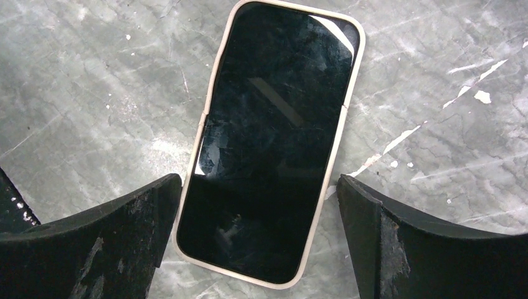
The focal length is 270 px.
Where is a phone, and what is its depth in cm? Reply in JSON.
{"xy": [290, 52], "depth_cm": 14.7}
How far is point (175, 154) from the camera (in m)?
0.162
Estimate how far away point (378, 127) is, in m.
0.152
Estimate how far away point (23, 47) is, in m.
0.171
